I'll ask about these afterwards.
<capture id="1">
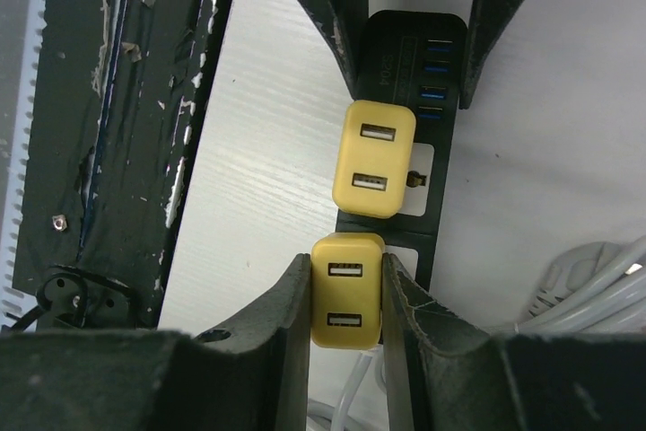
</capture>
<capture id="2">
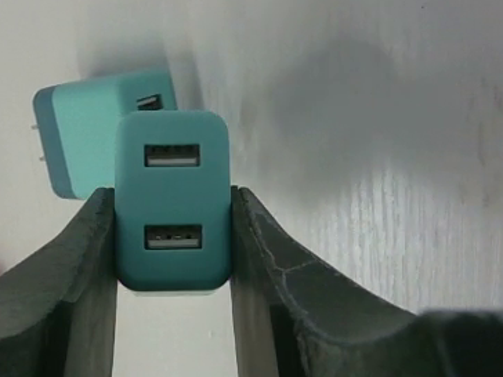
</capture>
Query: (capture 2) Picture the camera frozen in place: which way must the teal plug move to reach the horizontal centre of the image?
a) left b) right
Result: b)
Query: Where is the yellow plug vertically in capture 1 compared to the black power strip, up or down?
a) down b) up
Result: a)
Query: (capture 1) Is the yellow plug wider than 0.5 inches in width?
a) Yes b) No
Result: a)
